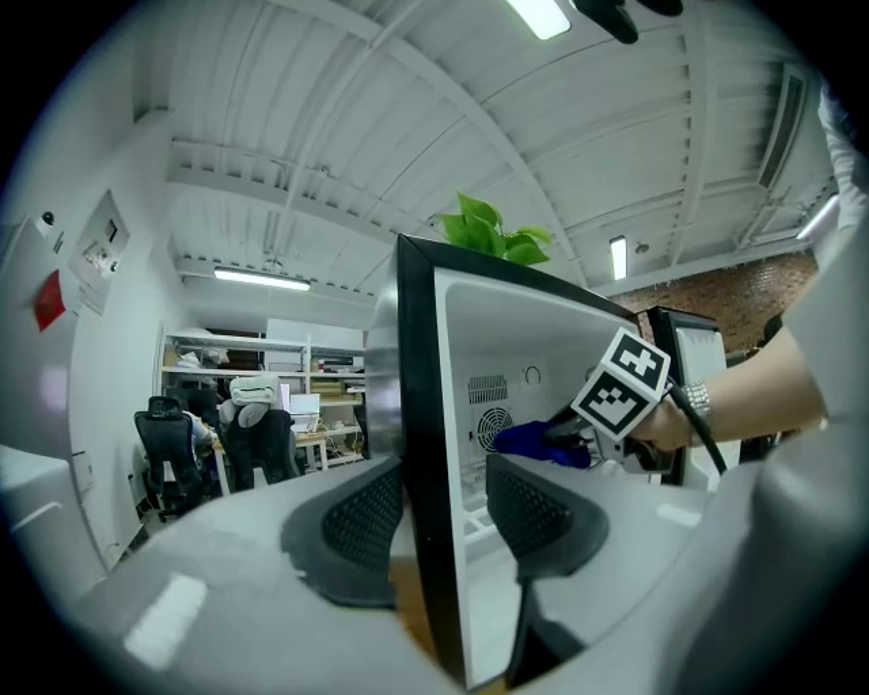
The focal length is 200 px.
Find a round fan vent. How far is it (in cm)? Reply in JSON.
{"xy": [496, 418], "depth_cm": 35.2}
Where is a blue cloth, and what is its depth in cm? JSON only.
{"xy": [523, 440], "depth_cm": 29.5}
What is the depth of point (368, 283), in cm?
322.1
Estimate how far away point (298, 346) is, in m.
2.715
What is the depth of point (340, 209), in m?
1.722
